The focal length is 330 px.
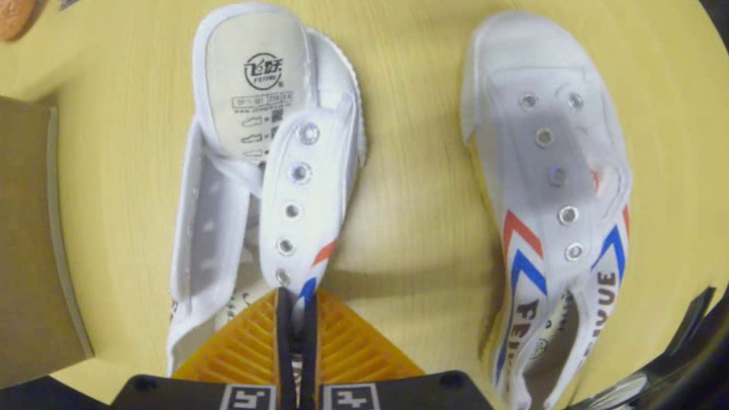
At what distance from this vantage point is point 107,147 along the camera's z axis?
0.21 m

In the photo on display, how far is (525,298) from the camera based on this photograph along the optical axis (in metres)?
0.15

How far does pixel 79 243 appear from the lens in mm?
217

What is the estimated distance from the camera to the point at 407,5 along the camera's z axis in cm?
19.8

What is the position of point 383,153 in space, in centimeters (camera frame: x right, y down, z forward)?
(1.2, -3.6, 20.4)

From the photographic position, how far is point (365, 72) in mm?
201

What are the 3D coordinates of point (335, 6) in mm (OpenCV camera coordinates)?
(-15, -163, 198)

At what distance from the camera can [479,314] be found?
0.21 m

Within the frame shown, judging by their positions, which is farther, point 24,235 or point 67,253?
point 67,253

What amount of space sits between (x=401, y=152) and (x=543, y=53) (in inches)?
4.50

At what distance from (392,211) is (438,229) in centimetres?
3.2

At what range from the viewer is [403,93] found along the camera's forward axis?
201 mm

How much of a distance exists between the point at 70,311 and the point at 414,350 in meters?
0.31

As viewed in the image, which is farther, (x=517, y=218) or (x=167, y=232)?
(x=167, y=232)

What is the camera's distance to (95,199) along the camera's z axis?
21.5cm

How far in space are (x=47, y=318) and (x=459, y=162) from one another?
0.36 m

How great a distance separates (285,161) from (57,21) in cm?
38.6

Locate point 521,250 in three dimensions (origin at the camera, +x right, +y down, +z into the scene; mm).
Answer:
(80, 28, 155)

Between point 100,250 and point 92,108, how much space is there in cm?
14.7

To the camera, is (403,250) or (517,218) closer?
(517,218)

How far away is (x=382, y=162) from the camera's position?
0.20 metres
